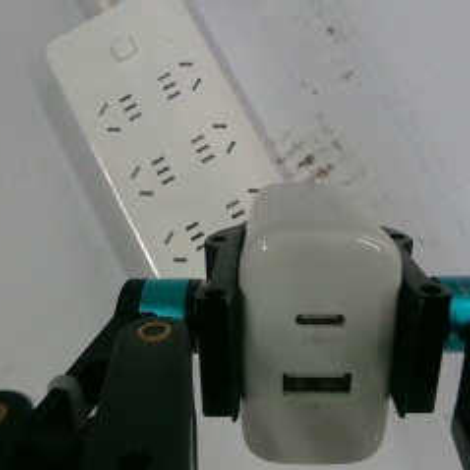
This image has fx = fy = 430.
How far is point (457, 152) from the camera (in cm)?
25.8
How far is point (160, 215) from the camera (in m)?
0.236
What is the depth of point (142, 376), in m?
0.060
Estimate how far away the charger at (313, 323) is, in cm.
8.0
